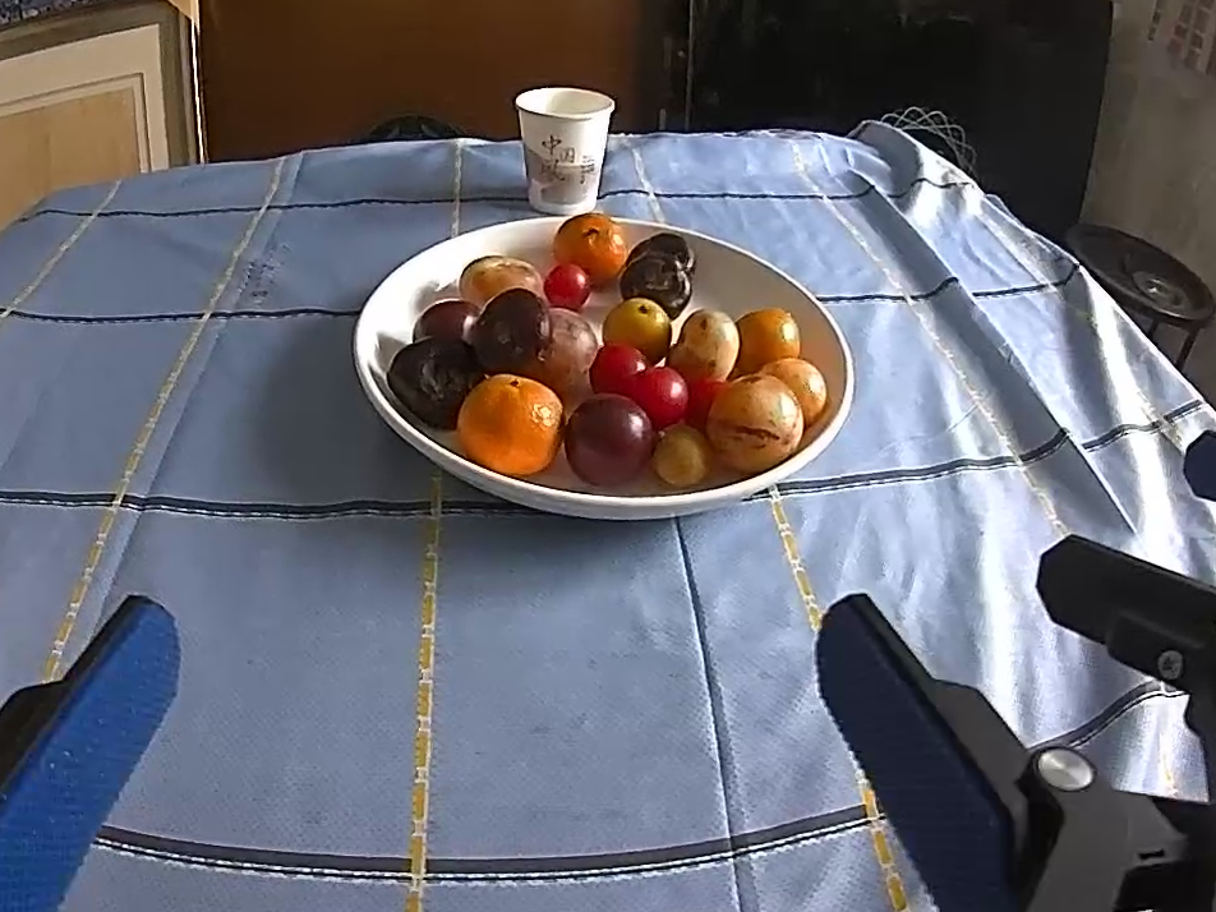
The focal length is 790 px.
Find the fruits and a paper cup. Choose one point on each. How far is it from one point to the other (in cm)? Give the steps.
Fruits: pixel (604, 359), depth ≈ 38.1 cm
Paper cup: pixel (563, 148), depth ≈ 55.6 cm
Gap across the image ≈ 16.1 cm
Depth gap = 55.6 − 38.1 = 17.5 cm
Total distance = √(gap across the image² + depth gap²) = √(16.1² + 17.5²) = 23.8 cm
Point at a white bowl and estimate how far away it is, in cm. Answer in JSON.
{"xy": [813, 323], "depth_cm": 41.7}
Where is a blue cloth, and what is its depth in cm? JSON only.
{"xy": [276, 567], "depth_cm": 32.4}
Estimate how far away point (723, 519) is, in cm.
34.5
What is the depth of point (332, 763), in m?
0.25
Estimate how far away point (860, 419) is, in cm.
39.7
